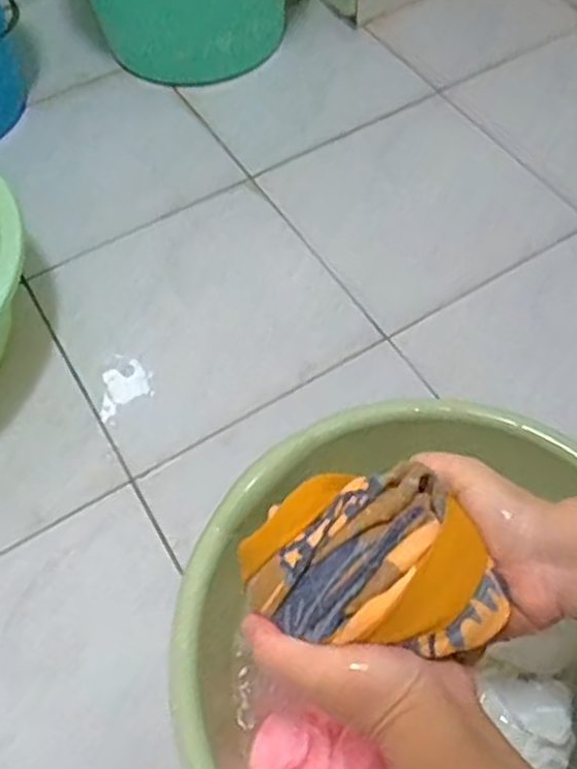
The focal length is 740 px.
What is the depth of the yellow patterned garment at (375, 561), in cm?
38.4
